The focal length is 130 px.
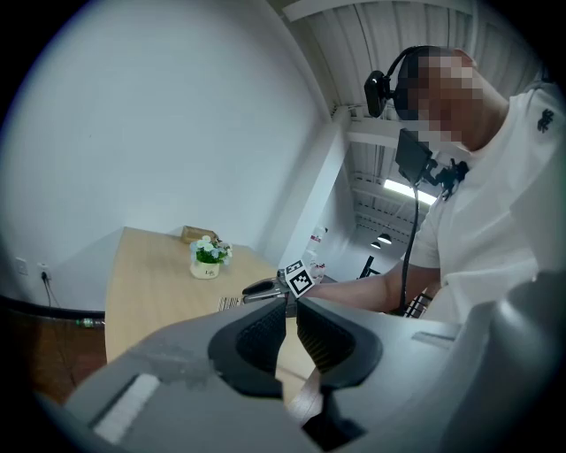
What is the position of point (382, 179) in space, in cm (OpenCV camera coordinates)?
(190.1, -97.5, 222.1)

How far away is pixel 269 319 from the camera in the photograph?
0.081 metres

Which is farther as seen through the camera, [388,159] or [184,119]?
[388,159]

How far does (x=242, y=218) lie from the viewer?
111.5 centimetres

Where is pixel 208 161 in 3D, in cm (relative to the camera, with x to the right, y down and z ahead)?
(-50.3, -43.4, 74.1)

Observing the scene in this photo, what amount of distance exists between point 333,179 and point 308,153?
0.460 m

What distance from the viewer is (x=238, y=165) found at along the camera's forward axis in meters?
0.907

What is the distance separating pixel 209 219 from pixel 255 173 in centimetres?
51.6

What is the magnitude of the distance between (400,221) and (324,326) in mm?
4236

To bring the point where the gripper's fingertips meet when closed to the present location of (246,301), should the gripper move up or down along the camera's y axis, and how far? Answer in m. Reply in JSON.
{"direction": "down", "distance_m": 0.149}

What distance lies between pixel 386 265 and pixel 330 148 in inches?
141.26

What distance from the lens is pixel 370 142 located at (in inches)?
54.55

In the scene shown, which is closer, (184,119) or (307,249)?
(184,119)

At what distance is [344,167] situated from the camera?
2246 millimetres

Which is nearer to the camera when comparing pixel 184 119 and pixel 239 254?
pixel 184 119

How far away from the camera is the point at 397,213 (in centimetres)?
279.4

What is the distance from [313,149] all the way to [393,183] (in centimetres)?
128.5

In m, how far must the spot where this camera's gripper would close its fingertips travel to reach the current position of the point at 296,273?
0.254

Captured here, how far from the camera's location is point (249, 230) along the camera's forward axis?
1.216m

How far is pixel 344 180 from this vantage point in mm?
2526

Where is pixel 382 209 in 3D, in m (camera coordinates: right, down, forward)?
(2.594, -0.519, 3.135)

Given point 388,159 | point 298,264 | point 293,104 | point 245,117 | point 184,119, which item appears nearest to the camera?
point 298,264

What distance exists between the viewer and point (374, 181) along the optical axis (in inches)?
96.31

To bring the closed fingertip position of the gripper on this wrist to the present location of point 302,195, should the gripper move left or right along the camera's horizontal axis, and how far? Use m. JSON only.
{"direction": "right", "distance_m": 0.169}

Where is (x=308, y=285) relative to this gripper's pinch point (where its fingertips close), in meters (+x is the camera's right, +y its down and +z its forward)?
(0.055, 0.109, 0.252)

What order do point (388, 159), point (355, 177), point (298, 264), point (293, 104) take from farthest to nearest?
point (355, 177), point (388, 159), point (293, 104), point (298, 264)

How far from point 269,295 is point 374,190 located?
10.372 feet
